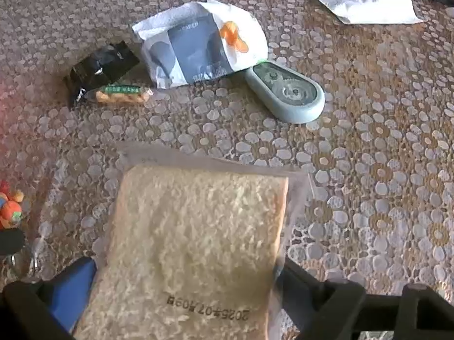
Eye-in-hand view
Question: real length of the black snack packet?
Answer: 8cm.

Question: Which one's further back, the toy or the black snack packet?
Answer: The black snack packet.

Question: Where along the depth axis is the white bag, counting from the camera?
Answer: 32cm.

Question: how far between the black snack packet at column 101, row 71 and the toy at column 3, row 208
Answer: 16cm.

